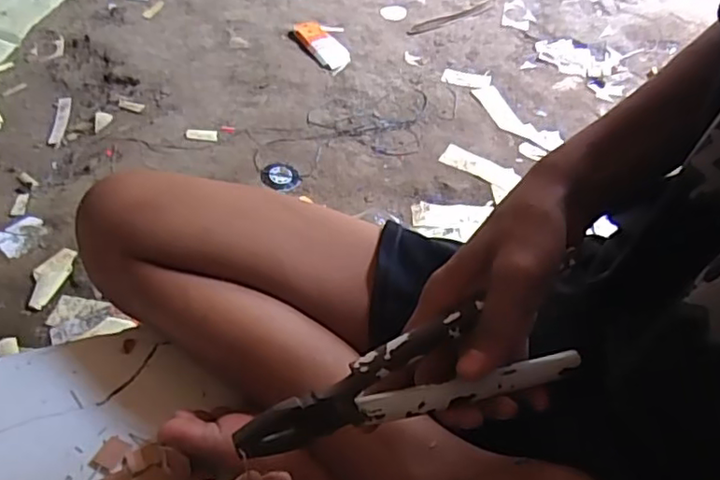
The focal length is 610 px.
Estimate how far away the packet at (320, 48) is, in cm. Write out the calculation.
Edge pixels: (298, 23), (345, 70)
True size ~ 11.5 cm
Apparent size = sqrt((345 - 298)**2 + (70 - 23)**2) = 66 px
Depth = focal length * true size / apparent size = 610 * 11.5 / 66 = 106.3 cm
